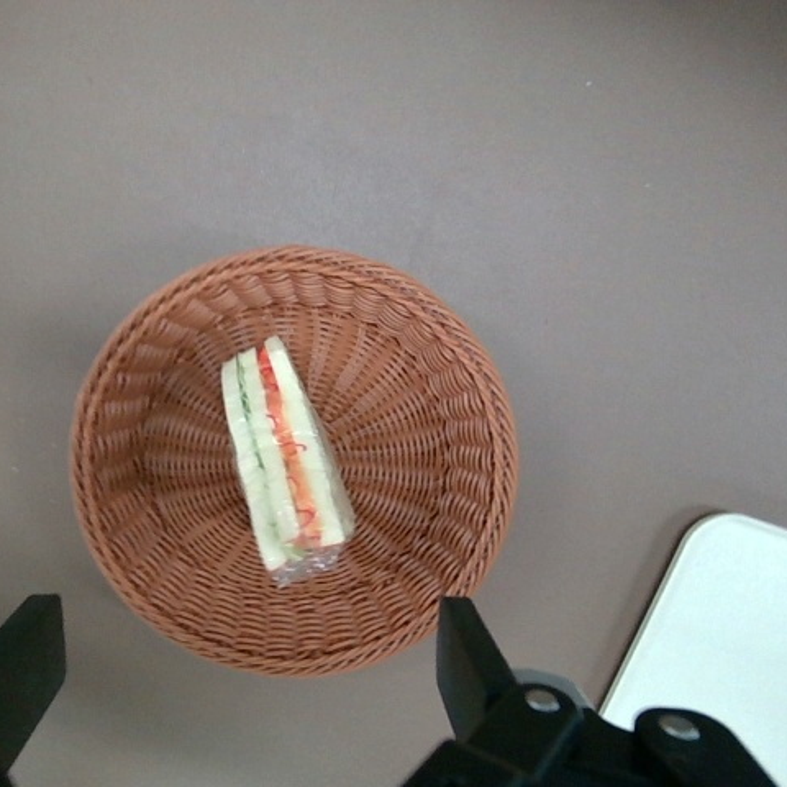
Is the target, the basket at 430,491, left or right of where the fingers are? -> right
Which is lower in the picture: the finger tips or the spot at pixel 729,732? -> the spot at pixel 729,732
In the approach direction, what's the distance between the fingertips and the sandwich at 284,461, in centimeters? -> 20.6
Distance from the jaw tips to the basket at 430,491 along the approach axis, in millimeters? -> 290
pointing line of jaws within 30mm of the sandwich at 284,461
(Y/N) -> Y
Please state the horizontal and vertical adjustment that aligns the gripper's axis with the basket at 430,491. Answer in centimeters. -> right 10.6 and down 6.1
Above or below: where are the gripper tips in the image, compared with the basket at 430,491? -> below
